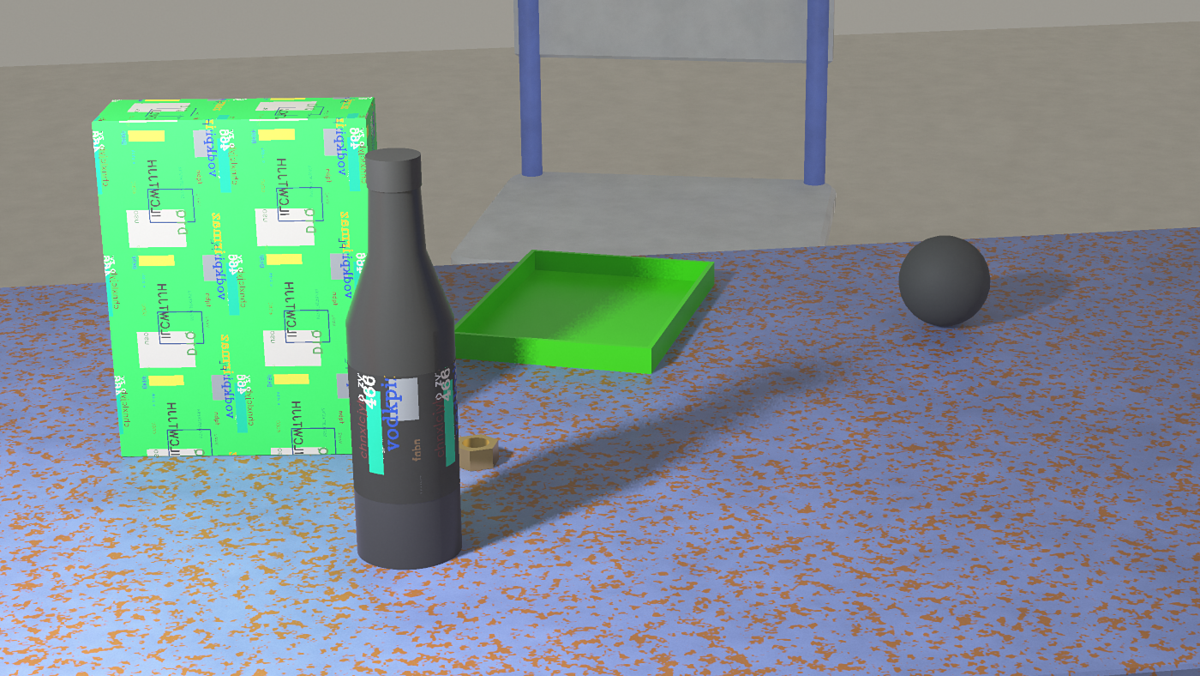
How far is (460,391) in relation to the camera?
1477 mm

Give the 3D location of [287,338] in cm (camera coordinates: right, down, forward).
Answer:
(-19.4, 0.0, 134.5)

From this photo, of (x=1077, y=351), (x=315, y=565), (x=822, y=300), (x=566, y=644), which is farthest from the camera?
(x=822, y=300)

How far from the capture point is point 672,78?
5623 millimetres

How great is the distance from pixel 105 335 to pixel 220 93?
400.5 centimetres

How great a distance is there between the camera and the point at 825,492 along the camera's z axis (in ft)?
4.28

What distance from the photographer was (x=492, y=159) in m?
4.85

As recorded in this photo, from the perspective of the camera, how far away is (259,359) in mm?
1349

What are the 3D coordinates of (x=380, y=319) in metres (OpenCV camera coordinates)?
(-0.118, -0.010, 1.165)

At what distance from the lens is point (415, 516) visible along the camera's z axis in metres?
1.20

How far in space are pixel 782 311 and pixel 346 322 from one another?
0.53 metres

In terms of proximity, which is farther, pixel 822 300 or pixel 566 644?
pixel 822 300

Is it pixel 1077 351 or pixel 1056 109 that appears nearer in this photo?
pixel 1077 351

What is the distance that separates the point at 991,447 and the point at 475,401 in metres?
0.34

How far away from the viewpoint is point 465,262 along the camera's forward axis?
8.372 feet

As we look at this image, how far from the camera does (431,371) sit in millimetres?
1177

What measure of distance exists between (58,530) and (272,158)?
0.25 metres
